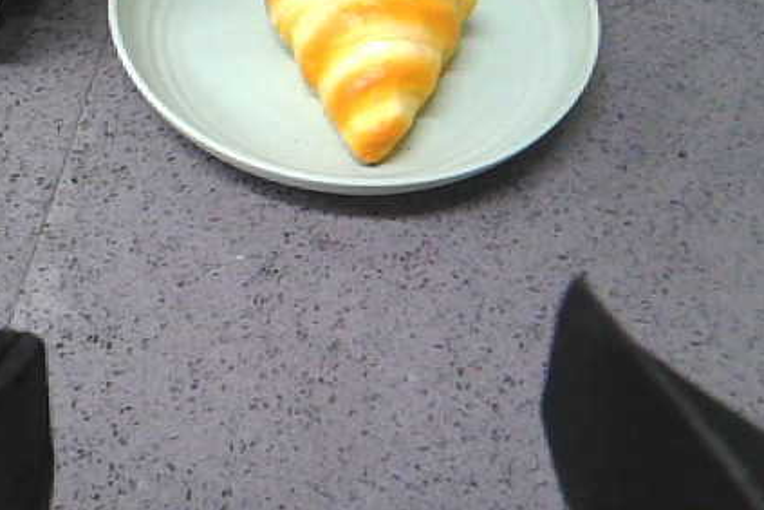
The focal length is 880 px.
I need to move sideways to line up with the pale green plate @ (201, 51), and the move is 0.032 m left.
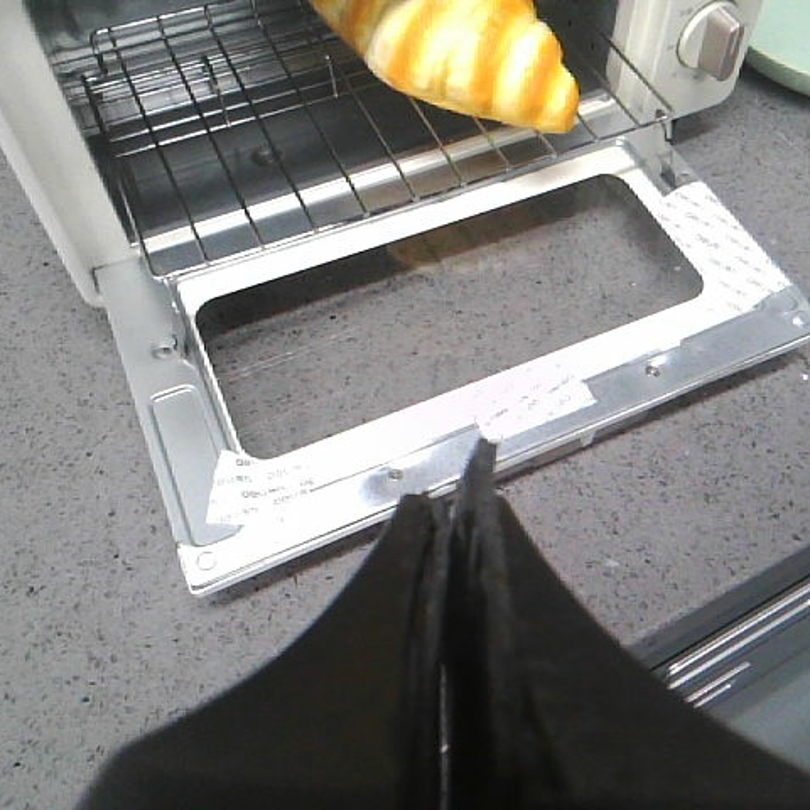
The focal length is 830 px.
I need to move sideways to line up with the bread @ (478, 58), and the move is 0.011 m right.
